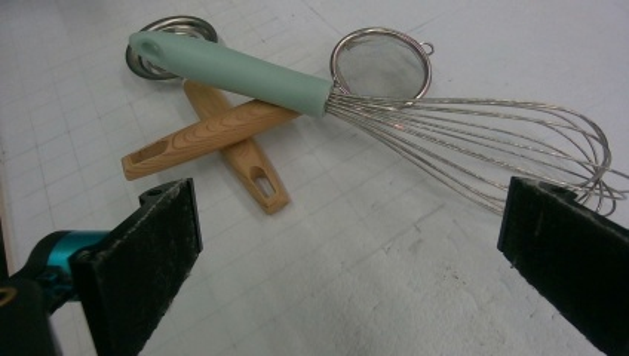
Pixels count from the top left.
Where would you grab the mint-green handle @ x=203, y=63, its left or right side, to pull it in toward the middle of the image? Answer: right
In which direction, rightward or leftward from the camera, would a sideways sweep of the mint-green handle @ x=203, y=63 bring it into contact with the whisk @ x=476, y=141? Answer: rightward
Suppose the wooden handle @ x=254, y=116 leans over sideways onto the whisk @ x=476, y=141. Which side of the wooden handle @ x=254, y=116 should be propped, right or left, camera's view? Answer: right
